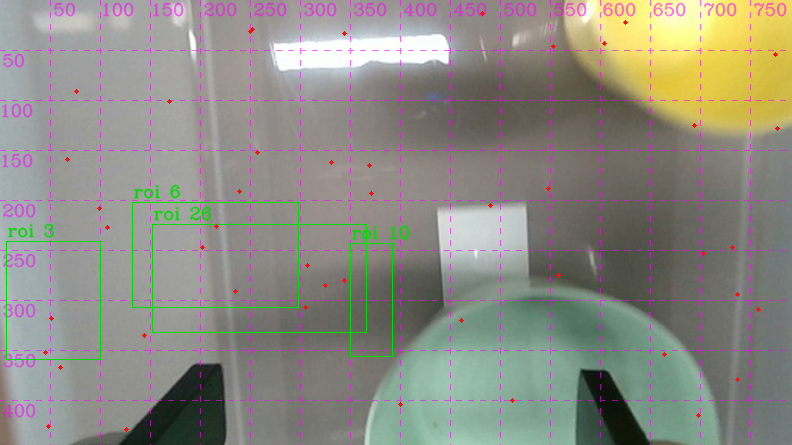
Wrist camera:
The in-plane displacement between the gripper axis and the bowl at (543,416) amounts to 2.1 in to the right and 1.8 in down.
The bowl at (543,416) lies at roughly 9.9 in from the camera.
